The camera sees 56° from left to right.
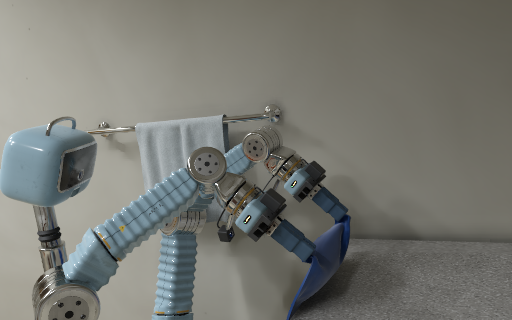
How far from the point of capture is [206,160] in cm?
82.8

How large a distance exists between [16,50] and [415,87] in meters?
1.270

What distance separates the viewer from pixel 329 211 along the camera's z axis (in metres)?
1.008

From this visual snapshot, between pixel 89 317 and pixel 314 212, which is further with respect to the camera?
pixel 314 212

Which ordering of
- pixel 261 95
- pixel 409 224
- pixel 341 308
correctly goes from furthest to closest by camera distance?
pixel 261 95 > pixel 409 224 > pixel 341 308

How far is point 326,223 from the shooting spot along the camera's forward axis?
1.242m

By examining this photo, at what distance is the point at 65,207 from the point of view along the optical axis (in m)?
1.634

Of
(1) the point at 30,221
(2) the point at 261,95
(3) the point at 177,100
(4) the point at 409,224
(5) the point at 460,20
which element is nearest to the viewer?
(5) the point at 460,20

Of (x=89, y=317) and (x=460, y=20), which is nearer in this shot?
(x=89, y=317)

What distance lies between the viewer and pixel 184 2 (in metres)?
1.279

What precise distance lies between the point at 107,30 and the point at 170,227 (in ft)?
2.088

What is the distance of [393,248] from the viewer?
1.111 m

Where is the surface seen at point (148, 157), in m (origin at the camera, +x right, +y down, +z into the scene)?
(-0.301, -0.007, 1.334)

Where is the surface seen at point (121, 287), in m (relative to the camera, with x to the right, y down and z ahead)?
(-0.452, 0.429, 1.602)

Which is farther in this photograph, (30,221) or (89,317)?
(30,221)

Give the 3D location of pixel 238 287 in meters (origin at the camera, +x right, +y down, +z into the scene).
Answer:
(-0.051, 0.375, 1.402)

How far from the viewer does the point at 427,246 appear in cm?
109.6

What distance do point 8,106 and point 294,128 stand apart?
1.048 metres

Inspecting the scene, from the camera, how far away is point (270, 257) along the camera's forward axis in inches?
52.53

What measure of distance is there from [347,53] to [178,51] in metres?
0.474

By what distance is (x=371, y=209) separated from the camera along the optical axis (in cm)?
118.3

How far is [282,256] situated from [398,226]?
1.088 feet

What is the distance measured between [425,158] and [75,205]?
113.5cm
